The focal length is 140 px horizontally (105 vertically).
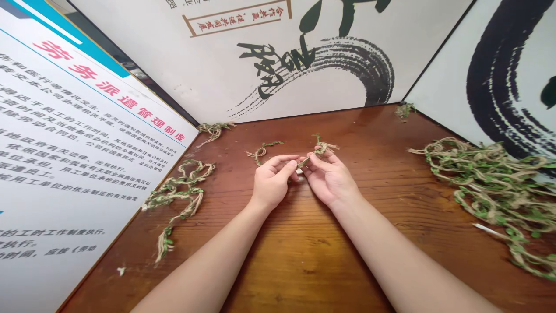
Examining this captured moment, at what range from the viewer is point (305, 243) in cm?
22.3

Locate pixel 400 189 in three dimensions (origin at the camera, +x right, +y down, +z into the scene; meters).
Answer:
(0.232, 0.084, 0.249)

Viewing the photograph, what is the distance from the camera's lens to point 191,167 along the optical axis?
404 mm

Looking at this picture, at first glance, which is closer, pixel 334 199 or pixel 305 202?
pixel 334 199

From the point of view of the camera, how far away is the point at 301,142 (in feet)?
1.262

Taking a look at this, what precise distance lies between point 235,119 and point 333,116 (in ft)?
1.097

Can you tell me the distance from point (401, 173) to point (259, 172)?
289 millimetres

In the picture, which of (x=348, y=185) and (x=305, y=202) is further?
(x=305, y=202)

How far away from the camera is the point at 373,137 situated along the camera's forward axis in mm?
351

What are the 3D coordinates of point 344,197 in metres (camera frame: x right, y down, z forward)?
(0.103, 0.084, 0.206)

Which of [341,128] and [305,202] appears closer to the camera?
[305,202]

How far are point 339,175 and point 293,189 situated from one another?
11.7 centimetres

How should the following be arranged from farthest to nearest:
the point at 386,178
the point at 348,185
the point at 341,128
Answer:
the point at 341,128 → the point at 386,178 → the point at 348,185

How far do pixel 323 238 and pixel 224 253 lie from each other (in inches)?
5.87

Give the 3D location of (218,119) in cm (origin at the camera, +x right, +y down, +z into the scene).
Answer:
(-20.8, -17.1, 49.4)

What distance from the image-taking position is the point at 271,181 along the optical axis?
0.220 meters

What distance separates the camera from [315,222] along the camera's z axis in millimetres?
241

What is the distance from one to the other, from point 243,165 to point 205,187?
111 mm

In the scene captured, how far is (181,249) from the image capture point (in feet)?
0.854

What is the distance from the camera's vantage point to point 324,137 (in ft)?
1.261

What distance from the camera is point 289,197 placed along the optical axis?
0.937ft

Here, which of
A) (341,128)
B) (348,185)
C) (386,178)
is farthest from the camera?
(341,128)

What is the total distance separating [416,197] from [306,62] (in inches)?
17.62
